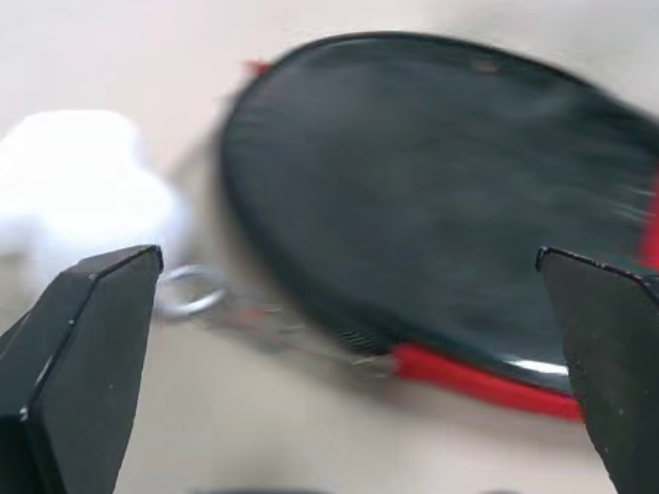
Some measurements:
<question>For the log: distance between point (423, 224) and point (103, 471)? Answer in centimeters. No need to be exact. Number only.</question>
<answer>14</answer>
<question>Distance between point (604, 151) and point (278, 285) please
Answer in centimeters. No need to be exact. Number only.</question>
<answer>14</answer>
<question>Give the depth of point (423, 224) relative to the camera. Answer in centimeters. No need to be exact. Number only.</question>
<answer>19</answer>
<question>farther from camera: point (550, 199) than point (73, 218)? Reply YES or NO.</question>
<answer>YES</answer>
<question>Estimate the distance from the camera to point (604, 151). Answer in centimeters. No need to be exact. Number only.</question>
<answer>23</answer>
<question>Please tell me the depth of point (103, 471) as seen from the camera. Answer in centimeters. No need to be exact. Number only.</question>
<answer>7</answer>
